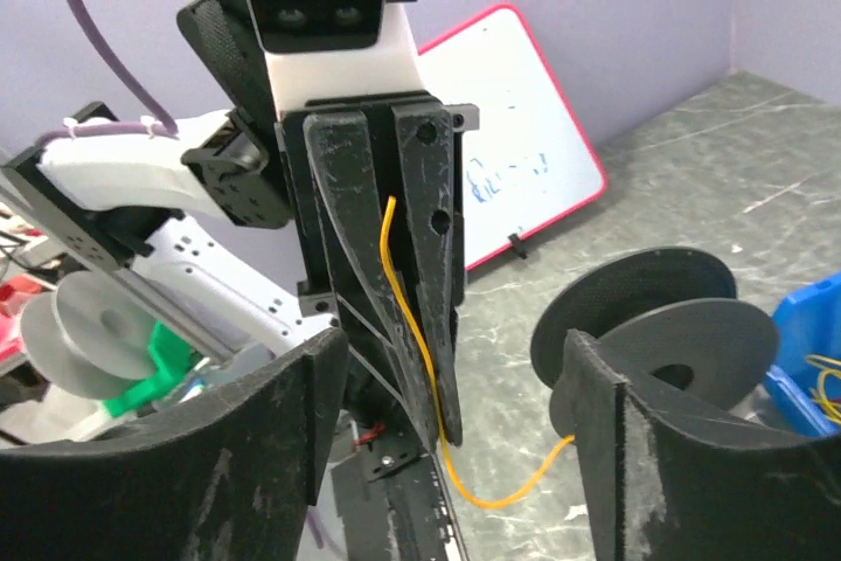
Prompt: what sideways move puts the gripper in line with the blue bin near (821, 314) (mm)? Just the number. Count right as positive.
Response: +307

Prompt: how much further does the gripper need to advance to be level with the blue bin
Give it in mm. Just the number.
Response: 177

